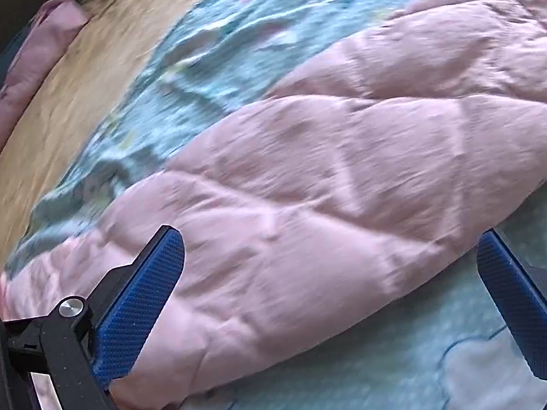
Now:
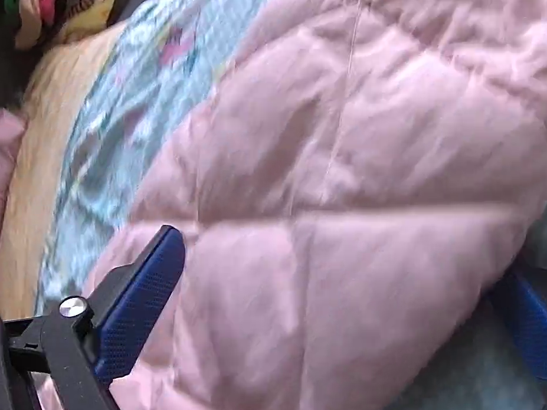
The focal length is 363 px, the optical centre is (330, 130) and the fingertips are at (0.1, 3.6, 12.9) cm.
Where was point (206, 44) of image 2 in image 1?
out of view
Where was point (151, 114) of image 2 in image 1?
[297, 28]
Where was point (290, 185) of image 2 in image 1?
[466, 77]
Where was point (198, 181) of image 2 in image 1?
[381, 69]
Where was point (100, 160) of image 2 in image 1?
[217, 54]
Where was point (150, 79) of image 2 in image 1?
[297, 3]
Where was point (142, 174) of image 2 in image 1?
[282, 69]
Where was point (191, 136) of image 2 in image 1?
[369, 43]
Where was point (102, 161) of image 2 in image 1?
[219, 56]
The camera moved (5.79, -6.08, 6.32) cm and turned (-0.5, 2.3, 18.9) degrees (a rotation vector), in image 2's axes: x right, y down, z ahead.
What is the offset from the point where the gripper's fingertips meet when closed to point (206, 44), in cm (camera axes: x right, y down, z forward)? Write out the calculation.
Match in image 1: out of view, so can't triangulate
Depth by eye ≈ 21.9 cm
Right of the camera ≈ -8.0 cm
Down from the camera ≈ -5.5 cm
Offset = (right, down, depth) - fingertips = (-8.0, -5.5, 21.9) - (0.1, 3.6, 12.9) = (-8.1, -9.1, 9.0) cm
Between the fingers? no
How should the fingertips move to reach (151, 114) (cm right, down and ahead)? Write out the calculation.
Match in image 1: (297, 28)
Lens distortion: too large to triangulate
Depth by eye ≈ 23.5 cm
Right of the camera ≈ -12.7 cm
Down from the camera ≈ -1.2 cm
Offset = (right, down, depth) - fingertips = (-12.7, -1.2, 23.5) - (0.1, 3.6, 12.9) = (-12.8, -4.8, 10.6) cm
Between the fingers? no
